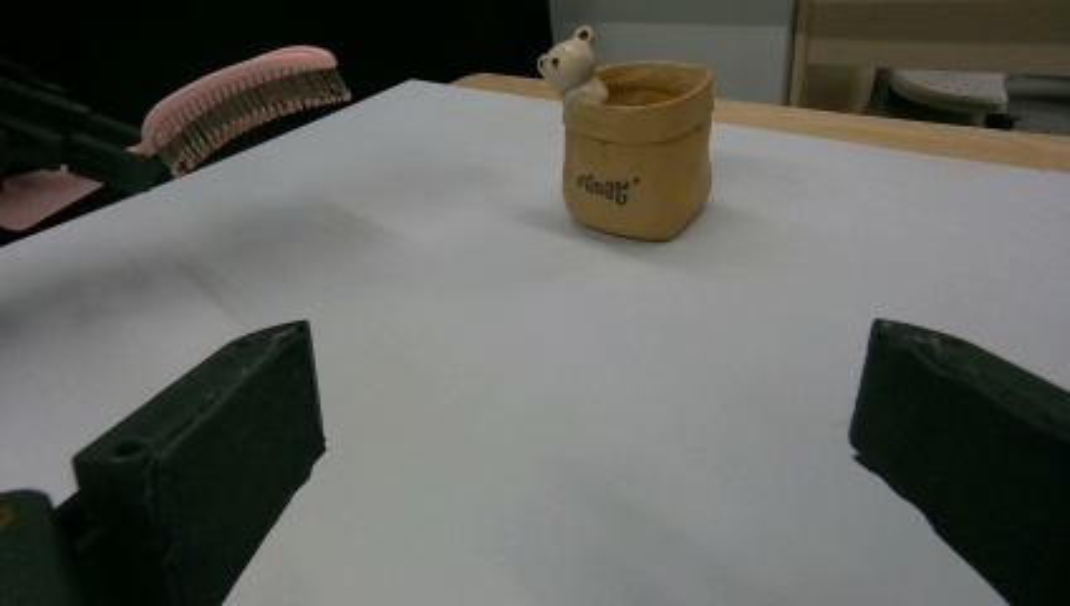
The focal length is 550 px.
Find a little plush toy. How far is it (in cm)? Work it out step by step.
Position in the image: (566, 64)
Opposite edges: (542, 75), (594, 63)
Size in the image = √((594 - 542)² + (75 - 63)²) = 53 px
Physical size ≈ 2.6 cm
Distance from the camera = focal length · physical size / size in the image = 550 · 2.6 / 53 = 27.0 cm
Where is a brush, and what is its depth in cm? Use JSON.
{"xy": [283, 82], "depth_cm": 30.6}
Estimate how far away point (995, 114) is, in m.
1.488
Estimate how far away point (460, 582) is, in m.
0.172
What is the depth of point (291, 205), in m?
0.436
